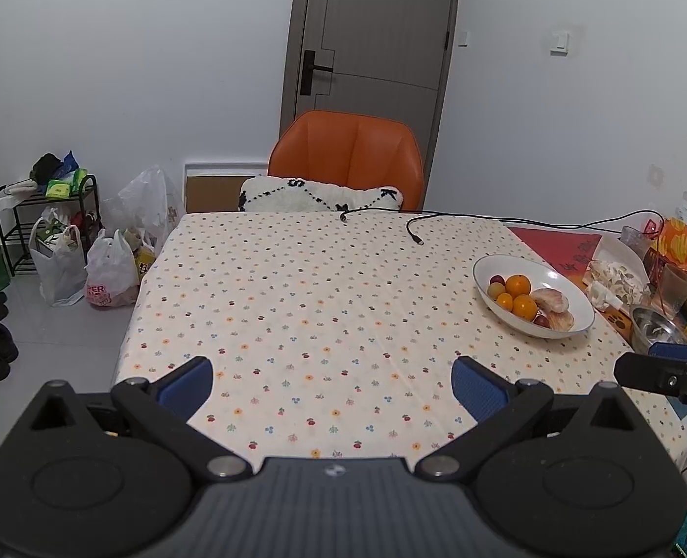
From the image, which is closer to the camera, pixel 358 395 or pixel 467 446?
pixel 467 446

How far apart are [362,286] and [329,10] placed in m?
1.623

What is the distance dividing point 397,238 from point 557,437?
615 millimetres

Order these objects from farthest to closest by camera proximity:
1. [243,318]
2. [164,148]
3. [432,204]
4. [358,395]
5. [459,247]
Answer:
[432,204], [164,148], [459,247], [243,318], [358,395]

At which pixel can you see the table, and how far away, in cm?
[289,298], 46.2 cm

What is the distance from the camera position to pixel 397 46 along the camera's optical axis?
63.57 inches

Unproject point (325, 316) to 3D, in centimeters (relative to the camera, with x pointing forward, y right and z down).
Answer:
(44.0, -2.1, 4.5)

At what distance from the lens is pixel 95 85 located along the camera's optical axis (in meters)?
1.311

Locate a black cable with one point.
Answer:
(414,236)

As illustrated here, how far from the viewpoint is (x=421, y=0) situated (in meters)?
1.491

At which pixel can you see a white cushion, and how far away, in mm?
(319, 196), 1034 mm

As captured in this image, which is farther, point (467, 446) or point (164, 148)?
point (164, 148)

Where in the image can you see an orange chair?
(346, 161)

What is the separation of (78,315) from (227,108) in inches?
48.72

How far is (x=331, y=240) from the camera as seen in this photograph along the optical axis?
24.57 inches

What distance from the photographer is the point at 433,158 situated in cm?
199.3

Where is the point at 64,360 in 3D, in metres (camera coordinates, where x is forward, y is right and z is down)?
(1.150, -1.143, 0.343)

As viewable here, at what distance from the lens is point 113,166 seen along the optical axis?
5.134 feet

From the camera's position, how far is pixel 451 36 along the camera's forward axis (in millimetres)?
1628

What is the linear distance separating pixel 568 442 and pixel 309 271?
0.479 m

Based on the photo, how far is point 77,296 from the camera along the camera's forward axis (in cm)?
141.1
